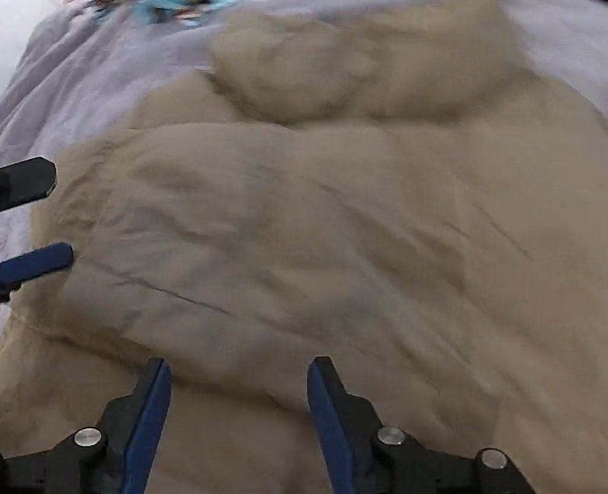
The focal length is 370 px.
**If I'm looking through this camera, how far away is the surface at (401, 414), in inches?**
Roughly 5.9 inches.

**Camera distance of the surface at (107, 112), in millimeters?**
Roughly 377 millimeters.

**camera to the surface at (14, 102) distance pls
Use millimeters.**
Roughly 503 millimeters.

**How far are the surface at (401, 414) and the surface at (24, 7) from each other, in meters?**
Roughly 2.152 meters.

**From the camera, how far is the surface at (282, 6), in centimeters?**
Roughly 34.5 centimeters.

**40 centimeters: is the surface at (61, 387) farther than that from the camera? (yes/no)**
No.

